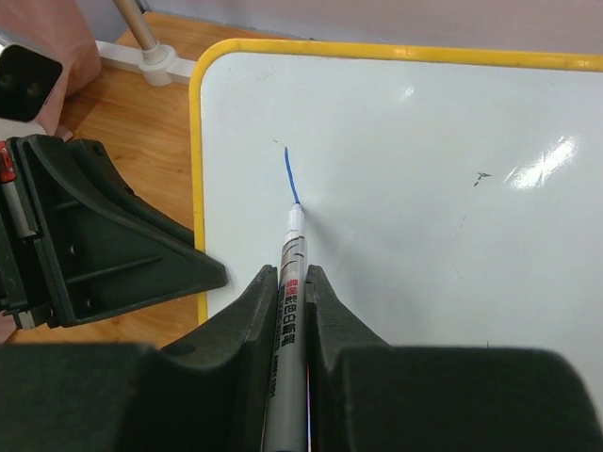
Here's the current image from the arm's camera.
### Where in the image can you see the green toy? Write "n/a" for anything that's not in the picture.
n/a

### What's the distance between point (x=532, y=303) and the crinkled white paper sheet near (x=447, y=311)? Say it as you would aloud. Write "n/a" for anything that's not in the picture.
n/a

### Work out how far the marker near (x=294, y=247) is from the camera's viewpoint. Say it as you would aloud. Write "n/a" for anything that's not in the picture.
six inches

